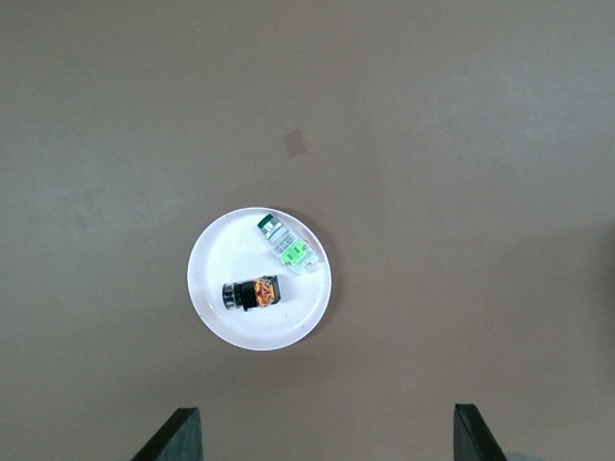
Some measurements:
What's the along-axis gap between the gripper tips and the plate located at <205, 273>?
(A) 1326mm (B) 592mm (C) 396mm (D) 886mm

C

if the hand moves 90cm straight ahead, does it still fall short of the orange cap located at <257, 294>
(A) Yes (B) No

B

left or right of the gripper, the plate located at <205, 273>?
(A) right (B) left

B

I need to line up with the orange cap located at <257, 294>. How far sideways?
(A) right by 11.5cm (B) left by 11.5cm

B

